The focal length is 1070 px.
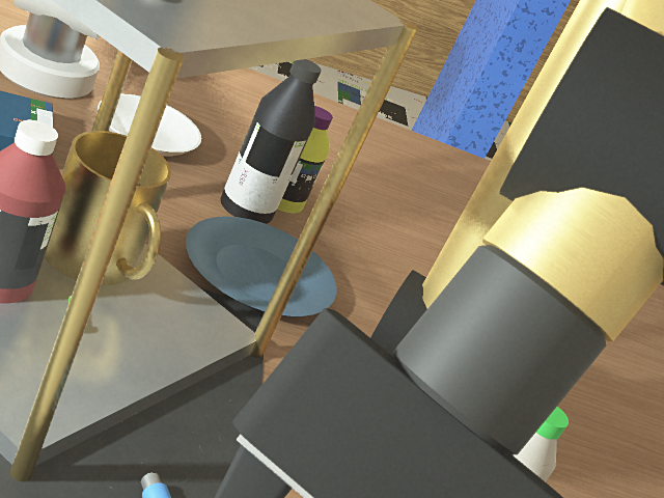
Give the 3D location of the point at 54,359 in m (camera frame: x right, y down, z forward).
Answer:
(-0.179, 0.071, 0.692)

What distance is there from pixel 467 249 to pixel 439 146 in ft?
2.359

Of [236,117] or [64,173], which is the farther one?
[236,117]

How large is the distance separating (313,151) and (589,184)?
785mm

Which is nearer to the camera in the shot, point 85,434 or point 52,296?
point 85,434

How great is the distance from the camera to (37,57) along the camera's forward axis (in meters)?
1.209

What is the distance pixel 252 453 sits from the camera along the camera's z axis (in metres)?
0.439

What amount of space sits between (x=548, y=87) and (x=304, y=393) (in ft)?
1.533

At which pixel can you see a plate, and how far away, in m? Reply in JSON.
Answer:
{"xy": [256, 264], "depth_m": 1.093}

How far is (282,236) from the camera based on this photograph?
114.2 cm

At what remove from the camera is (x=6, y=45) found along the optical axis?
47.50 inches

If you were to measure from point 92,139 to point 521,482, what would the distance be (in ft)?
2.058

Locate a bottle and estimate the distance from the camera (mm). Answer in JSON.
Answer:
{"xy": [273, 146], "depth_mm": 1119}

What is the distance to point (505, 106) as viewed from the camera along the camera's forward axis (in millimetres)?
1878

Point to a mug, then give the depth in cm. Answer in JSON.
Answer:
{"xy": [89, 204], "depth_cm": 89.2}

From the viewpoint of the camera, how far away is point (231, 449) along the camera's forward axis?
2.812ft

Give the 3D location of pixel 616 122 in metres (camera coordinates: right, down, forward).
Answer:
(0.106, -0.047, 0.399)

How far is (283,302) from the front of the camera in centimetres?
93.9

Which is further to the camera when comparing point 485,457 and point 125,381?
point 125,381

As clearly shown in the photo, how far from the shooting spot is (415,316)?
894mm
